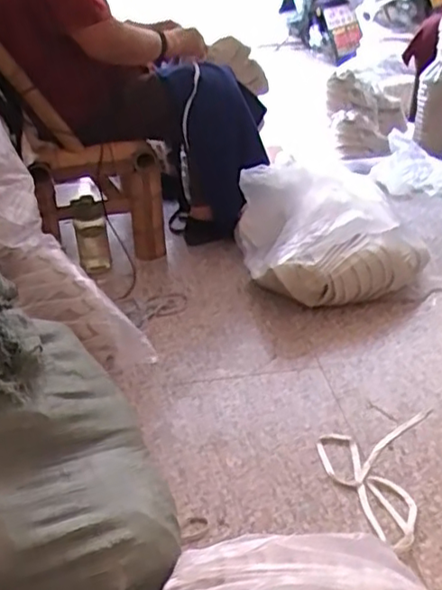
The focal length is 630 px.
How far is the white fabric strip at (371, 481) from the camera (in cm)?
101.8
